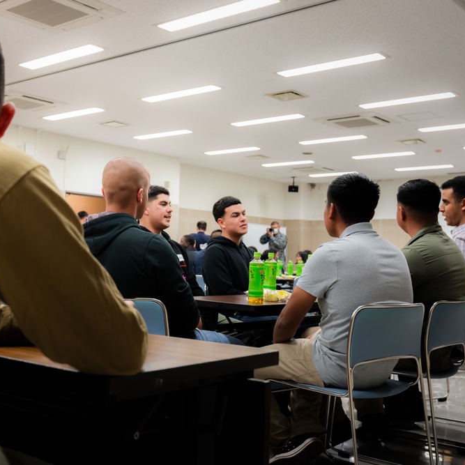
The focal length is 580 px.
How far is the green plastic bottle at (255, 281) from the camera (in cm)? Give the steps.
Edges: (256, 251), (254, 304)
Actual span ~ 30.9 cm
Span in pixels = sqrt((256 - 254)**2 + (304 - 251)**2) = 53 px
Distance = focal length * actual span / span in pixels = 580 * 30.9 / 53 = 338.2 cm
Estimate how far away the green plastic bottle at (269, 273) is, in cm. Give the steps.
Edges: (270, 251), (269, 289)
Actual span ~ 27.3 cm
Span in pixels = sqrt((270 - 269)**2 + (289 - 251)**2) = 38 px
Distance = focal length * actual span / span in pixels = 580 * 27.3 / 38 = 416.7 cm
